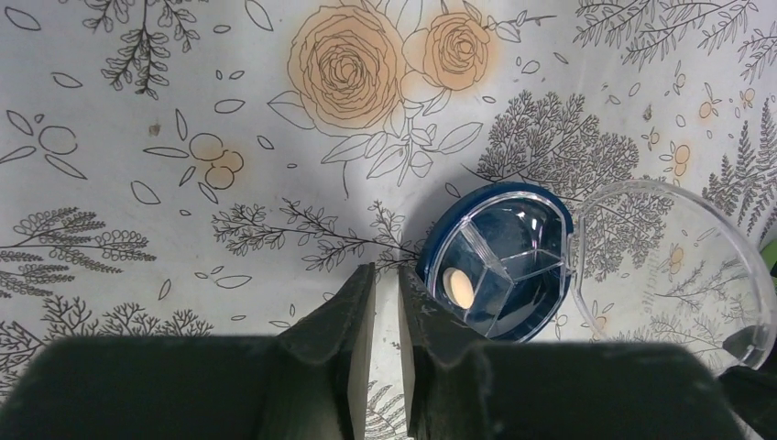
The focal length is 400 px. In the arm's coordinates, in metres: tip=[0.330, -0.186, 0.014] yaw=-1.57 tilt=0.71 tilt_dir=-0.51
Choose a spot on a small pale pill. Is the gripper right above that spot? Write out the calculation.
Small pale pill: pixel (457, 284)
Going straight down, the gripper lands at: (380, 269)
Offset right in the picture ≈ 0.028 m
Offset up in the picture ≈ -0.007 m
Picture right, in the arm's axes = (cos(yaw), sin(yaw)) = (cos(-1.57), sin(-1.57)) = (0.001, -1.000)
Picture up, in the arm's axes = (-sin(yaw), cos(yaw)) = (1.000, 0.001)
Move = offset right × picture right + offset up × picture up = 0.028 × (0.001, -1.000) + (-0.007) × (1.000, 0.001) = (-0.007, -0.028) m
Target = tip + move = (0.330, -0.186) + (-0.007, -0.028) = (0.323, -0.214) m
Distance to move = √((-0.007)² + (-0.028)²) = 0.029 m
Lined up (within 0.02 m)? 0.029 ≥ 0.02, so no
